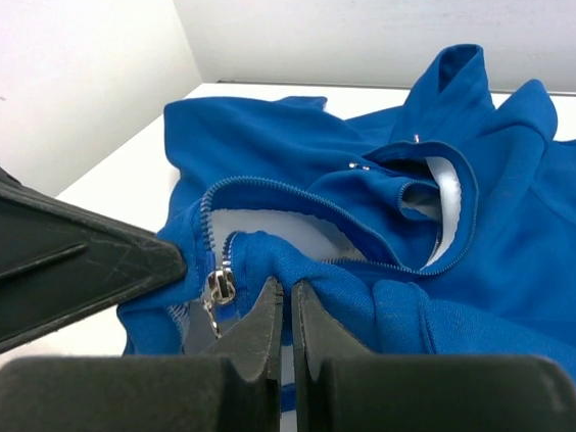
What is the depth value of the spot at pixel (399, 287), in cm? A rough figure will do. That's 15 centimeters.
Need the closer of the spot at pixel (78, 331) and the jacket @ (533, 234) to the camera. The jacket @ (533, 234) is in front.
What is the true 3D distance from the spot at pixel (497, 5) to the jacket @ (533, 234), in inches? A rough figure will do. Roughly 15 inches in a straight line.
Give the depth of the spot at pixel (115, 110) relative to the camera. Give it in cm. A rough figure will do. About 78 centimeters from the camera.
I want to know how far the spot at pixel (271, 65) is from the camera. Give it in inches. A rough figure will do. Its depth is about 32 inches.
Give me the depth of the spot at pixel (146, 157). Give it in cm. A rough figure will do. Roughly 66 centimeters.
